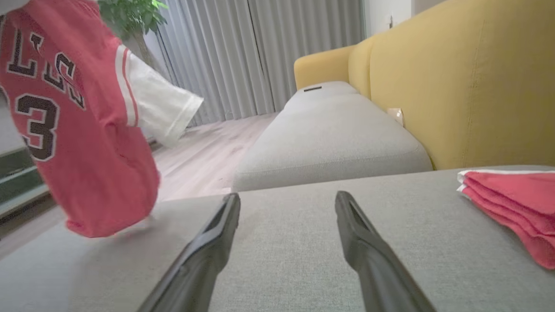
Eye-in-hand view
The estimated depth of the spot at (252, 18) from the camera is 357.0cm.
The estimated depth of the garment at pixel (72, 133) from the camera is 30.5cm.
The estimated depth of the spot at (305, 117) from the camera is 103.8cm.
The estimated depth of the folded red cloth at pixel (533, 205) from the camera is 20.1cm.
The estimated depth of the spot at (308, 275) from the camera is 22.7cm.
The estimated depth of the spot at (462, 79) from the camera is 48.7cm.
